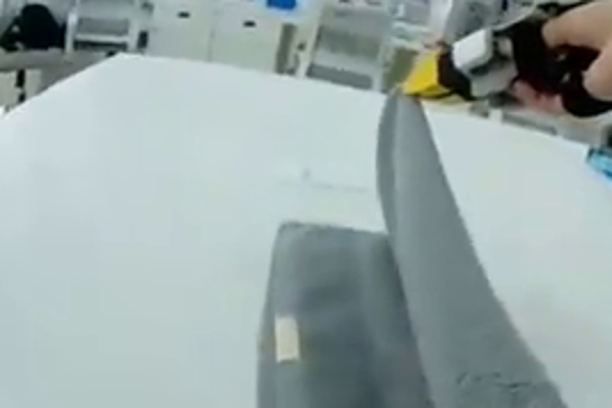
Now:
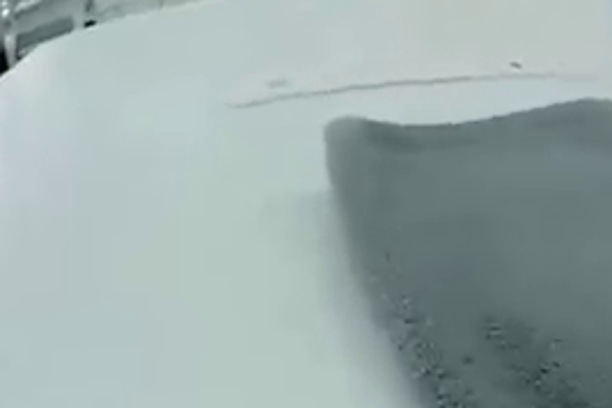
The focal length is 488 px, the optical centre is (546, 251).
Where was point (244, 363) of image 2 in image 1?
[271, 305]
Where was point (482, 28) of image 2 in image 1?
[456, 166]
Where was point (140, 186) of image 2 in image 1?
[218, 208]
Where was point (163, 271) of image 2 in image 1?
[233, 256]
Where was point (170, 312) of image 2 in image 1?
[236, 275]
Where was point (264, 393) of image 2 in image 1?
[278, 319]
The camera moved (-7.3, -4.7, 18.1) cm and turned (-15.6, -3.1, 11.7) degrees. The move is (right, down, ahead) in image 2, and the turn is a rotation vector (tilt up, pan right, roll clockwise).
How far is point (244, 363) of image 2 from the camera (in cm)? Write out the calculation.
In image 1: (271, 305)
Lens distortion: too large to triangulate
Depth: about 13.8 cm
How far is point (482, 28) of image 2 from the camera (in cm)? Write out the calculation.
In image 1: (456, 166)
Lens distortion: too large to triangulate
Depth: about 51.8 cm
